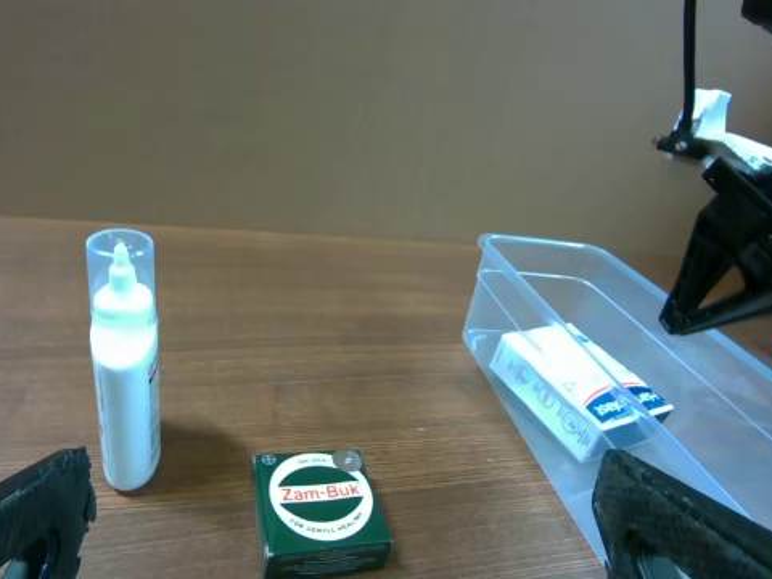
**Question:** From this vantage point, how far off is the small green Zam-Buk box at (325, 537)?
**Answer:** The small green Zam-Buk box has a depth from the camera of 256mm.

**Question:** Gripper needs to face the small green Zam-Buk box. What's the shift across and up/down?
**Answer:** Along its own axes, the gripper should go toward the small green Zam-Buk box by 10mm left and 150mm down.

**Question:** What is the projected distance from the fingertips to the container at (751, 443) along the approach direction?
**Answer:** The approach depth from the fingertips to the container at (751, 443) is about 188mm.

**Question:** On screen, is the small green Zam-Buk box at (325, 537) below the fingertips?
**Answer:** Yes.

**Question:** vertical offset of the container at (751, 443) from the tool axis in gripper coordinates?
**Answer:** The gripper's vertical error to the container at (751, 443), expressed in its own frame, is 164mm down.

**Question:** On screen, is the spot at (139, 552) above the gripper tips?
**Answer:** No.

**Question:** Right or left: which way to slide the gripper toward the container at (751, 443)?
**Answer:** Relative to the end effector, the container at (751, 443) falls on the right.

